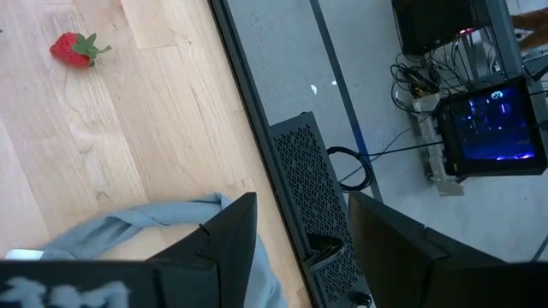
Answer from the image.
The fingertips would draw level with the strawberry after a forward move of 7.9 in.
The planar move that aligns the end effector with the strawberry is 8.4 in left and 2.3 in up.
